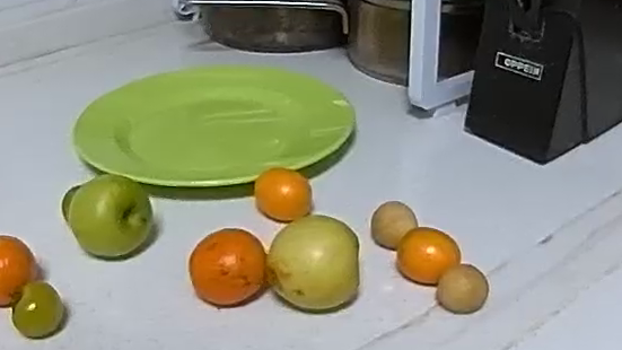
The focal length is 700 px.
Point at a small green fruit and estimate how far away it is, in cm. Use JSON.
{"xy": [38, 308], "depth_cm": 35.3}
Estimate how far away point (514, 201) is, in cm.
46.2
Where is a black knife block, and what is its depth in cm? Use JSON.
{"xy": [551, 29], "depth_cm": 46.5}
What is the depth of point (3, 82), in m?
0.702
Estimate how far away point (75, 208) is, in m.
0.410
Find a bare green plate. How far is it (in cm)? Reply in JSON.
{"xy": [215, 124], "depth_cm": 57.2}
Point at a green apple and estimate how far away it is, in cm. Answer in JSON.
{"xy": [108, 215], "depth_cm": 40.0}
